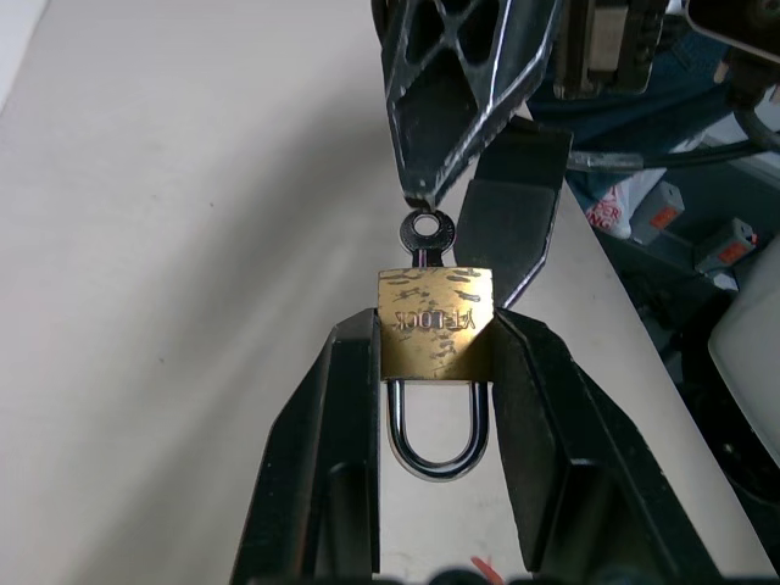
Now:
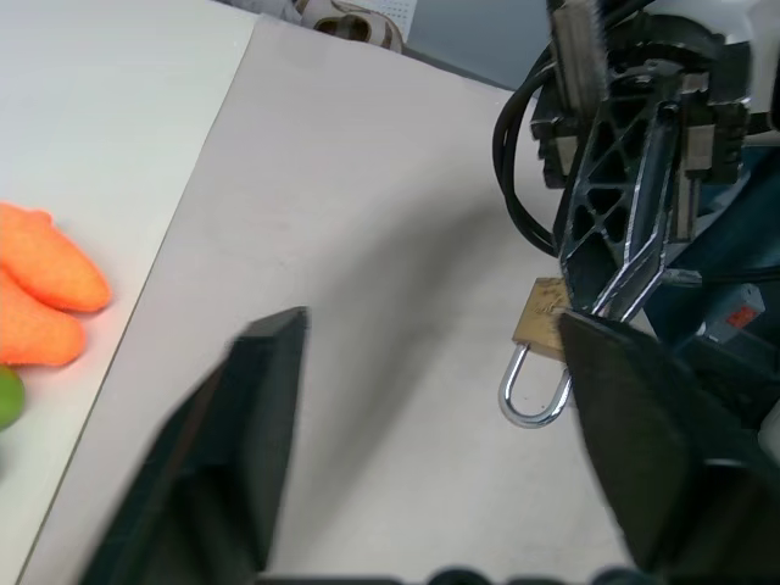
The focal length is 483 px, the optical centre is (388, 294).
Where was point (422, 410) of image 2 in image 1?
hidden
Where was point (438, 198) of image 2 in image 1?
[338, 102]
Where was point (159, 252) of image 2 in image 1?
out of view
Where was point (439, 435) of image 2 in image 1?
hidden
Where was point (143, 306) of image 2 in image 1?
out of view
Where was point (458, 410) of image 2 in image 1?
hidden
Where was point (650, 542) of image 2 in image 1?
on the gripper
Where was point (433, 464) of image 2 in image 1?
hidden
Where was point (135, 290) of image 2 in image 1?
out of view
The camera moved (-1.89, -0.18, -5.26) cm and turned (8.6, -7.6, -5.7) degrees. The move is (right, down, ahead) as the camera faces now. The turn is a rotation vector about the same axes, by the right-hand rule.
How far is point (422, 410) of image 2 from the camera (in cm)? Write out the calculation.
Same point in image 1: hidden, so can't triangulate
Depth ≈ 26.2 cm
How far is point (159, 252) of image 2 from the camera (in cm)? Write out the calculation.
Same point in image 1: out of view, so can't triangulate
Depth ≈ 27.5 cm
